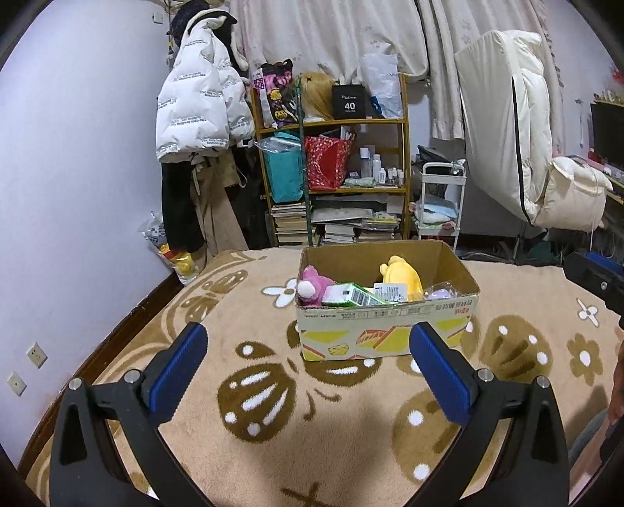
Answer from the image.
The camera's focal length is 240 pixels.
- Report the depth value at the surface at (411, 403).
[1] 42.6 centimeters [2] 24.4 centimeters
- 2
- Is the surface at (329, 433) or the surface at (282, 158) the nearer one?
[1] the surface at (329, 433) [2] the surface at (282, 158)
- 1
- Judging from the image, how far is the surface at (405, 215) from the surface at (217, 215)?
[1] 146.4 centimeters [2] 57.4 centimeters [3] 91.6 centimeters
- 3
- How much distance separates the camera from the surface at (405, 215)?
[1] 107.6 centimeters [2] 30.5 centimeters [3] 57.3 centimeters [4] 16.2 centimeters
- 1
